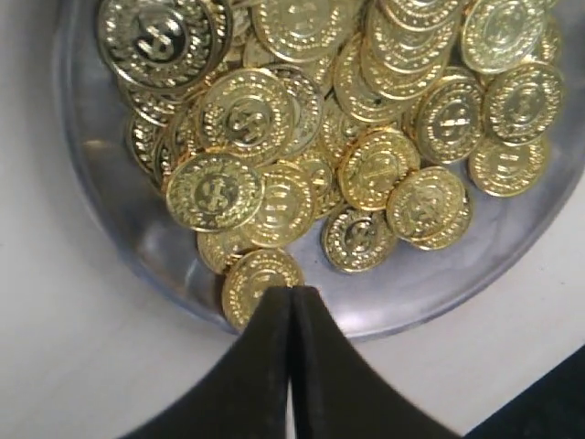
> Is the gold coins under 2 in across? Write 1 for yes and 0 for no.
1
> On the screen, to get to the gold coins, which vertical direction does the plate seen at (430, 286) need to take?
Up
